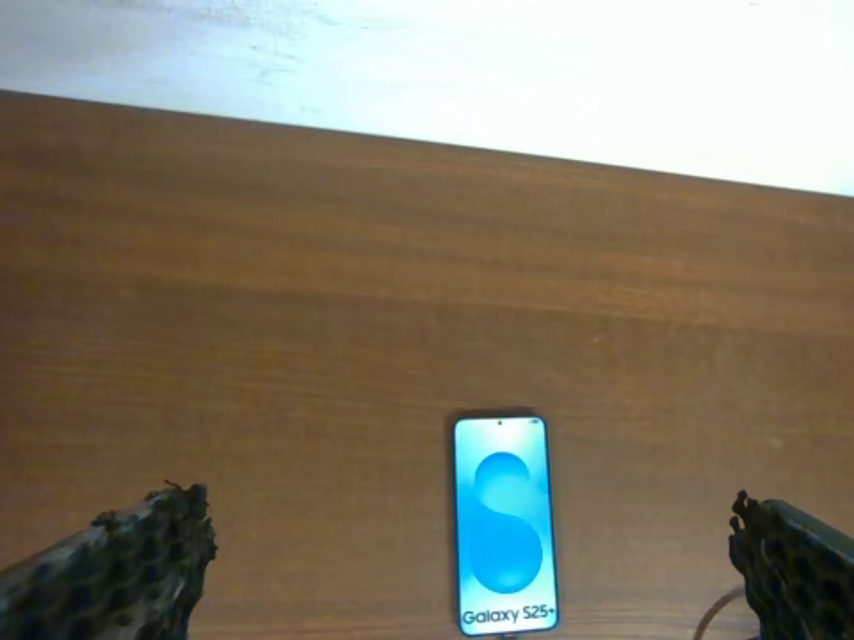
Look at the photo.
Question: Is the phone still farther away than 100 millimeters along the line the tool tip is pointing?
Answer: yes

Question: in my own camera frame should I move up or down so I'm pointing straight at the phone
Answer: down

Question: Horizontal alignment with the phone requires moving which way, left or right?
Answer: right

